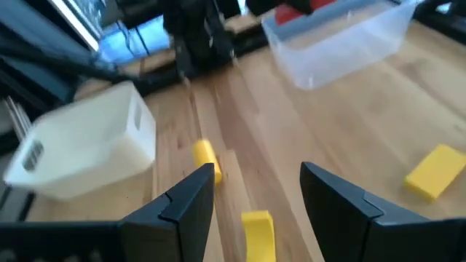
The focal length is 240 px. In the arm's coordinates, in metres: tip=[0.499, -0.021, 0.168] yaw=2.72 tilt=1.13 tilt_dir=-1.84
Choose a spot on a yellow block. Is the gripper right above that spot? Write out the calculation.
Yellow block: at (442, 164)
Going straight down, the gripper lands: below the picture
Offset right in the picture: about 0.157 m
Offset up in the picture: about 0.077 m
Picture right, in the arm's axes = (cos(yaw), sin(yaw)) = (cos(2.72), sin(2.72)) = (-0.912, 0.409)
Picture up, in the arm's axes = (-sin(yaw), cos(yaw)) = (-0.409, -0.912)
Move = offset right * picture right + offset up * picture up = 0.157 * (-0.912, 0.409) + 0.077 * (-0.409, -0.912) = (-0.175, -0.006) m
New position = tip + move = (0.499, -0.021) + (-0.175, -0.006) = (0.324, -0.027) m
Distance to move = sqrt((-0.175)^2 + (-0.006)^2) = 0.175 m
Lined up (within 0.02 m)? 0.175 >= 0.02, so no
